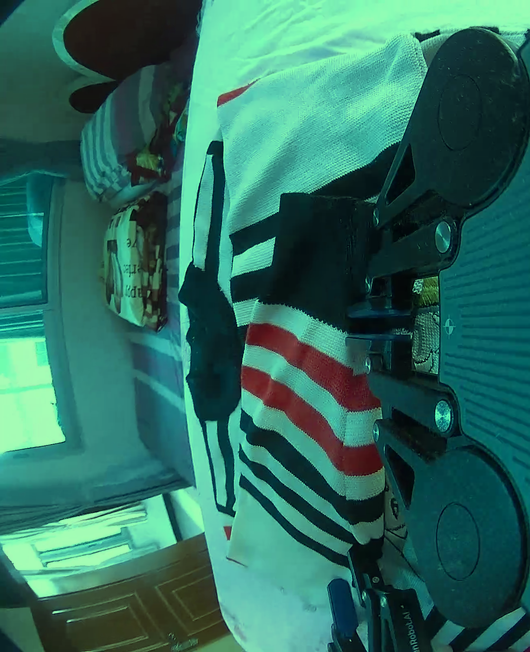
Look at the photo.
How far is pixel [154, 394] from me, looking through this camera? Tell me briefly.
The depth at pixel [154, 394] is 1.28 meters.

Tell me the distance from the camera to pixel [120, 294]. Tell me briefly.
In camera coordinates, pixel [120, 294] has a depth of 1.12 meters.

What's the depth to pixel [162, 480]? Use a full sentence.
From the viewpoint of this photo, pixel [162, 480] is 1.52 meters away.

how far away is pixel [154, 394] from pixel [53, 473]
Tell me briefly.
The estimated distance from pixel [154, 394] to pixel [53, 473] is 0.92 meters.

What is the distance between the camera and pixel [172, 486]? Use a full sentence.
Seen from the camera, pixel [172, 486] lies at a depth of 1.57 meters.

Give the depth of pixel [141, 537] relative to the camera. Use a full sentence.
From the viewpoint of this photo, pixel [141, 537] is 2.77 meters away.

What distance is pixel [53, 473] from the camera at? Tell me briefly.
Pixel [53, 473] sits 1.22 meters from the camera.

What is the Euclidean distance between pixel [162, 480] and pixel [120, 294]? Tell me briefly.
The 3D distance between pixel [162, 480] and pixel [120, 294] comes to 1.11 meters.

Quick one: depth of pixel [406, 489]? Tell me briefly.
The distance between the lens and pixel [406, 489] is 0.07 meters.

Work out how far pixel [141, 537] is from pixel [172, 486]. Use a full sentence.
A straight line from pixel [141, 537] to pixel [172, 486] would be 2.29 meters long.

